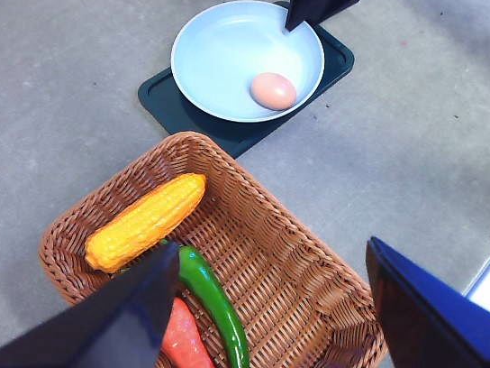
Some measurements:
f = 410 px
Operator: Depth of the basket from the viewer? Give it in metres. Leave out the unit.
Robot: 0.417
Operator: The plate @ (236,41) to the egg @ (272,90), how far? Give it in metres. Leave out the unit.
Robot: 0.129
Operator: Is the breadth of the plate smaller than 0.3 metres? (yes/no)
Robot: Yes
